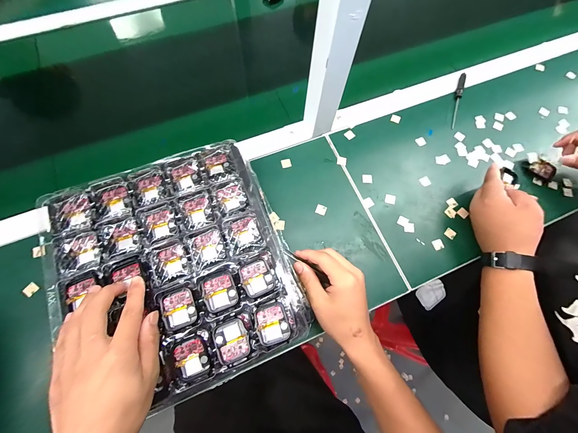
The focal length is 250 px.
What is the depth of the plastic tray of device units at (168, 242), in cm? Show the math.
Opposite edges: (51, 331), (286, 244)
Physical size ~ 31.6 cm
Apparent size = sqrt((286 - 51)**2 + (331 - 244)**2) = 251 px
Distance = focal length * physical size / apparent size = 250 * 31.6 / 251 = 31.5 cm
